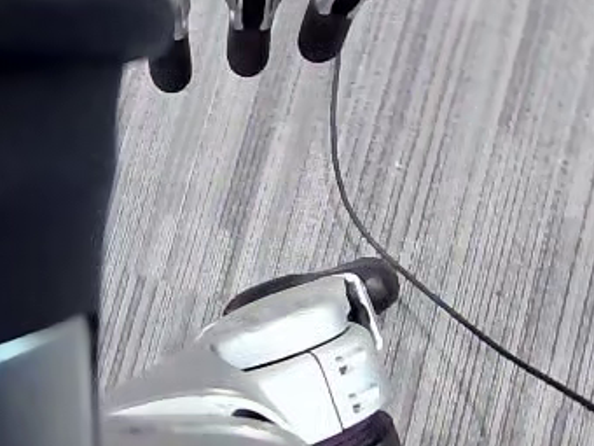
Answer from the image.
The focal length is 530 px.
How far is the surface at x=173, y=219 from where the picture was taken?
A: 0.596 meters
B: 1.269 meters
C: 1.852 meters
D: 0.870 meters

A

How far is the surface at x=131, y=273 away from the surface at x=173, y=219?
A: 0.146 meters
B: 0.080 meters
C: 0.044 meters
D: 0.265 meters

B

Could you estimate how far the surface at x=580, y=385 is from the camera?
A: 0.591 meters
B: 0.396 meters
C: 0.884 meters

A

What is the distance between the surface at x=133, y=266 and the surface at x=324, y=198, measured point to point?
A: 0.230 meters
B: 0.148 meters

A

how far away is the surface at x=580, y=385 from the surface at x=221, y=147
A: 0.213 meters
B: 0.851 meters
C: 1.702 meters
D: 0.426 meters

D

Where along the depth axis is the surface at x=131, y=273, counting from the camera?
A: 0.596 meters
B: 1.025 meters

A

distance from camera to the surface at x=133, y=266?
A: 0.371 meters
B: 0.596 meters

B

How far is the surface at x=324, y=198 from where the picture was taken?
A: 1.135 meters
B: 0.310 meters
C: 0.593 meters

C

